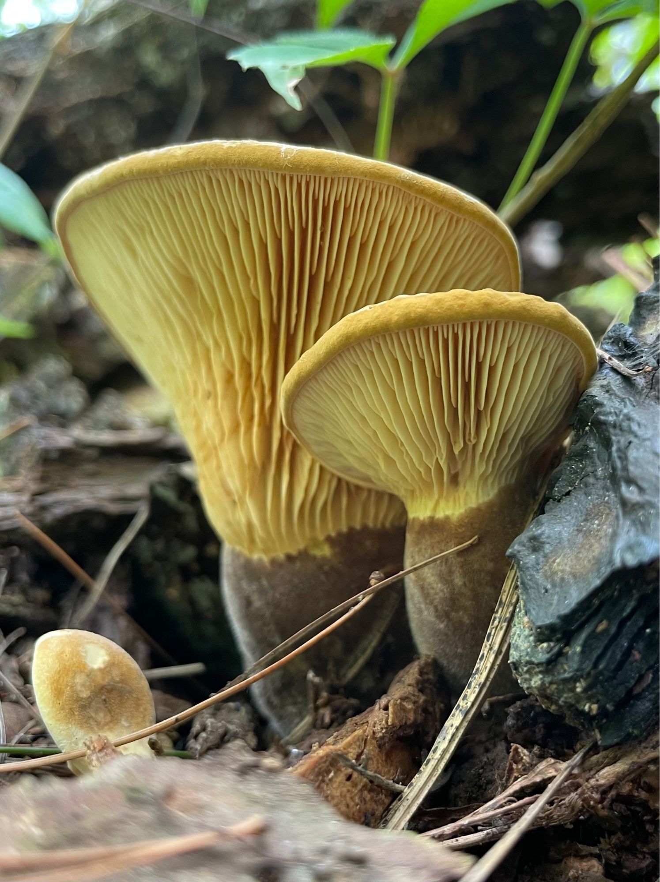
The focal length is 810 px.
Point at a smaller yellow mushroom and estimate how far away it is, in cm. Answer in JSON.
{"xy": [90, 692], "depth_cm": 12.2}
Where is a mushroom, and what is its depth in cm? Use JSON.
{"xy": [244, 326], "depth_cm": 15.2}
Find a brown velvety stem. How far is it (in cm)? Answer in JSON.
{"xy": [462, 580], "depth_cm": 13.8}
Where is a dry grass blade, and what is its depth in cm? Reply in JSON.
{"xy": [461, 709], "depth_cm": 12.2}
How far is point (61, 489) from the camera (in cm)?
19.5
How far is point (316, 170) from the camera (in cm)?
12.5
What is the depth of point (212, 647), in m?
0.192
